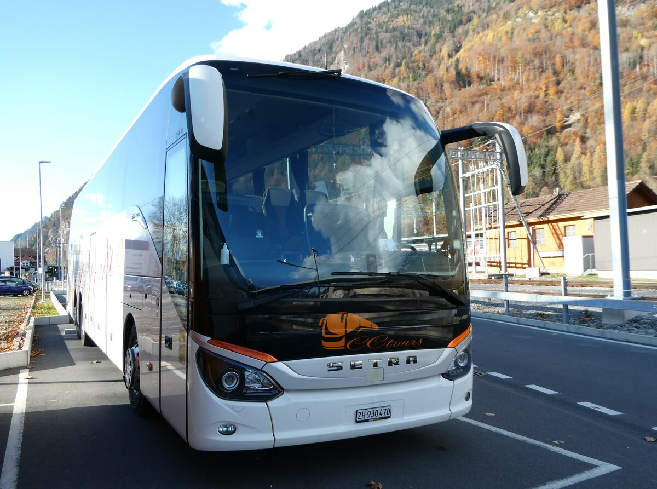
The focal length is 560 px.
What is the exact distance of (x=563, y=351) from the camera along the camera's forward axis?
9.45 m

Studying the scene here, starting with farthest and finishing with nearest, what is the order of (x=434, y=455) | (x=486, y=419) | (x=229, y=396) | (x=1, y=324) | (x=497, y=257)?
(x=497, y=257) > (x=1, y=324) > (x=486, y=419) > (x=434, y=455) > (x=229, y=396)

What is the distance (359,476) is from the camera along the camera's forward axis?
4.24 metres

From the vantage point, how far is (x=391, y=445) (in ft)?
16.2

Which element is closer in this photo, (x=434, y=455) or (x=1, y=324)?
(x=434, y=455)

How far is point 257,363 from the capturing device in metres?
3.80

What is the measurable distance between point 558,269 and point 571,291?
1993 cm

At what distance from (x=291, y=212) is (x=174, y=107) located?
141 cm

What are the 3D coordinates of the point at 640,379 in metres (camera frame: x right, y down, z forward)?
(4.13, 1.78, 7.40)

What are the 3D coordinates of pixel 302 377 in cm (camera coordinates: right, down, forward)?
(-18, 92, 389)

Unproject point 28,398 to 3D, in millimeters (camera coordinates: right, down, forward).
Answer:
(-3803, 1959, 7090)

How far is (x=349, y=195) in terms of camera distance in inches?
174

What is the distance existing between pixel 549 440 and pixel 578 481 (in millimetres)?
960

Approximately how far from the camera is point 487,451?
4.73 meters

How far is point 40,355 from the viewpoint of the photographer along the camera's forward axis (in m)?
10.7

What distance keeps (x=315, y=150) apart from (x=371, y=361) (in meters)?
1.71

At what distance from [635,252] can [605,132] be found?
2197cm

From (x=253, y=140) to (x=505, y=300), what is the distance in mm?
11459

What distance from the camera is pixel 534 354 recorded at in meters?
9.30

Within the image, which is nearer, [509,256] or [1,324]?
[1,324]

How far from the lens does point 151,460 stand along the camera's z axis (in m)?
4.72

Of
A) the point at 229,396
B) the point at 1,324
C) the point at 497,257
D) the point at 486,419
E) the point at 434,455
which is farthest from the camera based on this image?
the point at 497,257

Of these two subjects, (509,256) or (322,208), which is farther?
(509,256)
